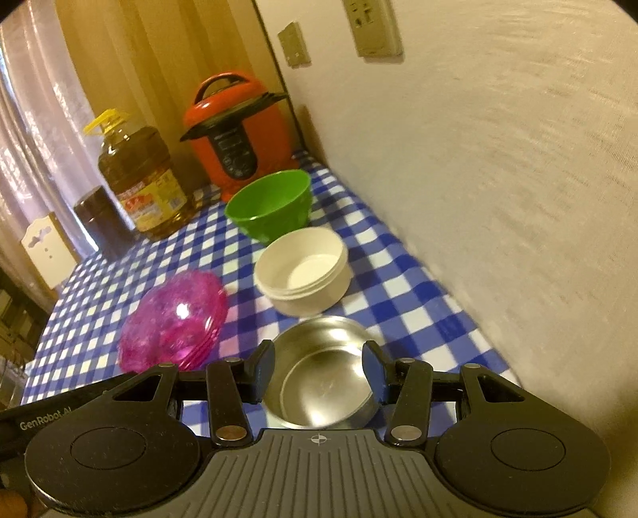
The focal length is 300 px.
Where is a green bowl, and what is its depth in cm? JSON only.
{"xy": [278, 212], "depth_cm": 41.7}
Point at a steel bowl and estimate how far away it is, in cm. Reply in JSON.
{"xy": [318, 387], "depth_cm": 28.5}
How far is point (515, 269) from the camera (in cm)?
19.2
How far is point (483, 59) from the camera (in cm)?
12.5
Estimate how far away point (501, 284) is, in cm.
21.9
